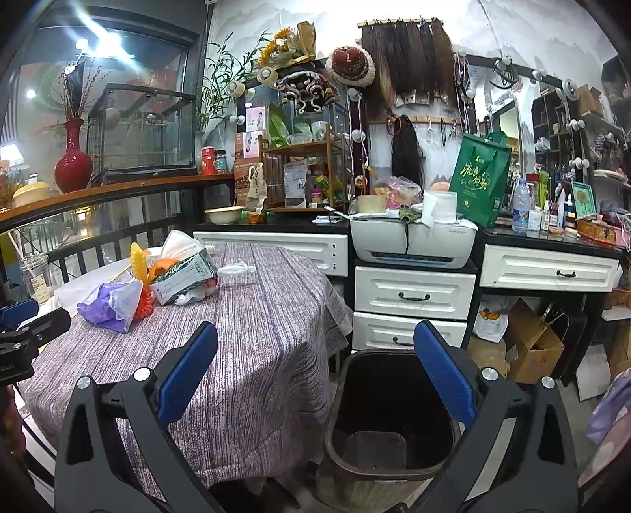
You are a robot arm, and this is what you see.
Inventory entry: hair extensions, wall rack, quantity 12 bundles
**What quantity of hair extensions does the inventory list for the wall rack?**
12 bundles

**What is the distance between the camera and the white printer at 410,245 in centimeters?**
71.1

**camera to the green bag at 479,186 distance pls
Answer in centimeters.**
67.5

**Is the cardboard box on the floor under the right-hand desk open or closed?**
The cardboard box is open.

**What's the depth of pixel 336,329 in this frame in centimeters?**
43.1

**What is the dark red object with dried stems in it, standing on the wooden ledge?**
A vase

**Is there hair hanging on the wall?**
Yes, several dark lengths hang there.

